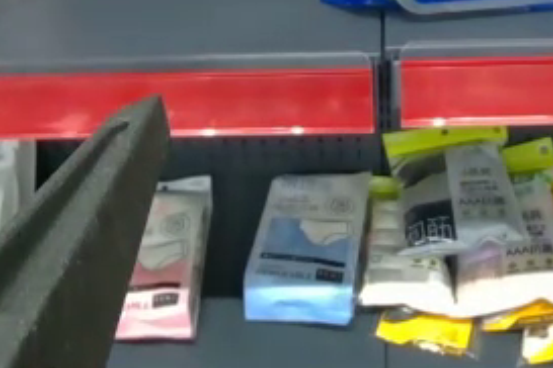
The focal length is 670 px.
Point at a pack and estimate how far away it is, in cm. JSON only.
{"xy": [302, 261], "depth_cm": 73.5}
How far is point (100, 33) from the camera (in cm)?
41.5
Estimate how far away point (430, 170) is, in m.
0.767
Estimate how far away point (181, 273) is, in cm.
73.8
